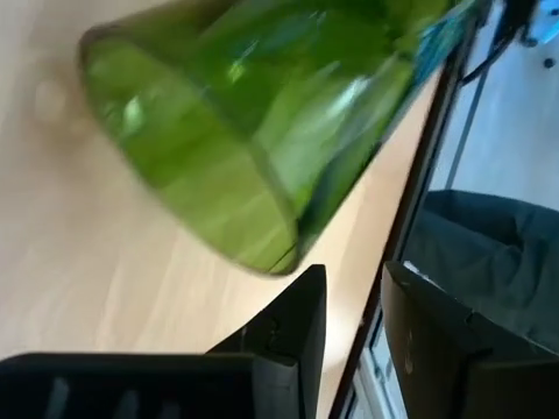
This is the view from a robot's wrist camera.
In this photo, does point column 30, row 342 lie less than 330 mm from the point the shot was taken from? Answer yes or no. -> yes
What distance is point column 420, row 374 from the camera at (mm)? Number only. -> 68
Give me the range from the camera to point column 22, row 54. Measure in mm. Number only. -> 122
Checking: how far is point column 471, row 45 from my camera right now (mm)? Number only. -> 277
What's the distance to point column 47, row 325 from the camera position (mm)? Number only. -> 144
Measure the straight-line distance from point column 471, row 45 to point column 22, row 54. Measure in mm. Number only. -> 285
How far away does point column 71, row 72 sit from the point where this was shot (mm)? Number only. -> 131
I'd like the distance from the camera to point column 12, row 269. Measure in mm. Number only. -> 133
